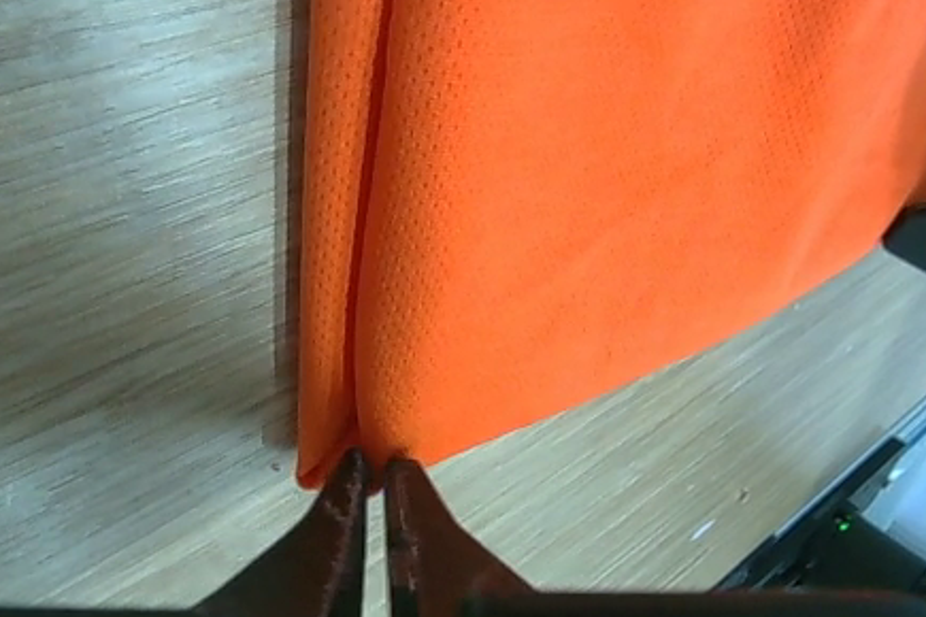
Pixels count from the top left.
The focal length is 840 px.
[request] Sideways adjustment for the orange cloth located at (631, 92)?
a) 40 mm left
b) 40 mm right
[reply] b
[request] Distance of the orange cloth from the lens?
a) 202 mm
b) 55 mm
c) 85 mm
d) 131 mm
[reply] d
